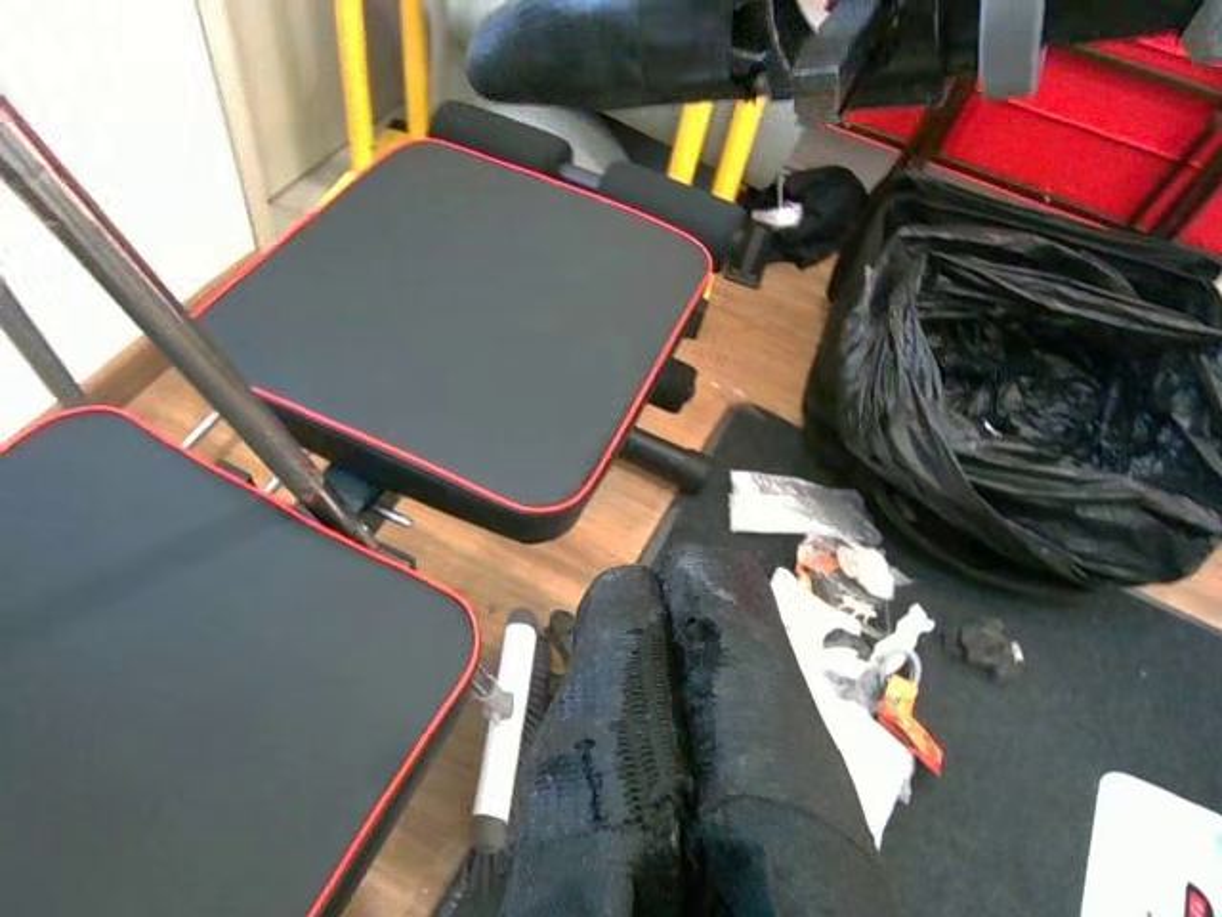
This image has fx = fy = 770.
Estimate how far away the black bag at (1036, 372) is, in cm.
103.5
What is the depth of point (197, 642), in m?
0.36
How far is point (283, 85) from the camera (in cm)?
117.7
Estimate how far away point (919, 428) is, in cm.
89.2
